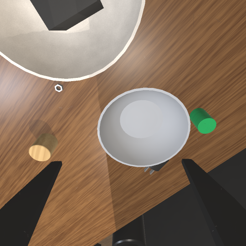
> Estimate how far from the lens the bowl at (143,127) is.
262 millimeters
> Estimate how far from the lens the cylinder at (202,121) is.
221 millimeters
> Estimate how far from the lens the point at (122,121) is.
257 millimeters
> Estimate how far from the lens the nut at (57,89) is.
235 millimeters
